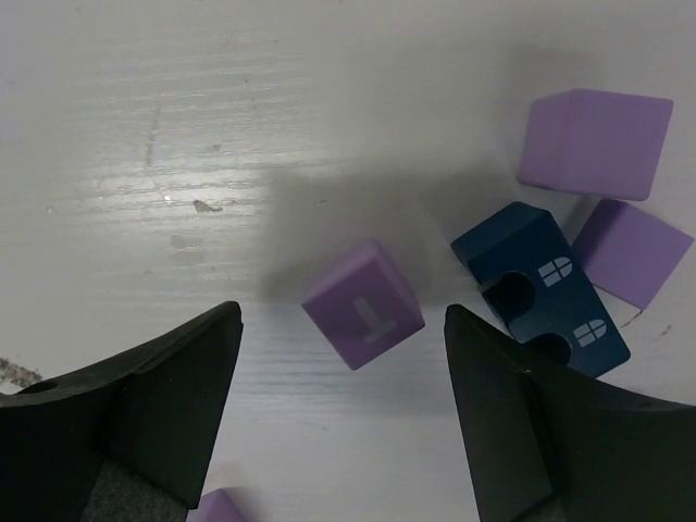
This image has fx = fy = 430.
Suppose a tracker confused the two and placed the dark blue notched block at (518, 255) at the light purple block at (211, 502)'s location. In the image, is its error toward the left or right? left
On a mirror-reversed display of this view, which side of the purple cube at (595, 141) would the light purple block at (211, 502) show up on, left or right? right
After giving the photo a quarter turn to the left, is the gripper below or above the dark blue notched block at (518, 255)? below
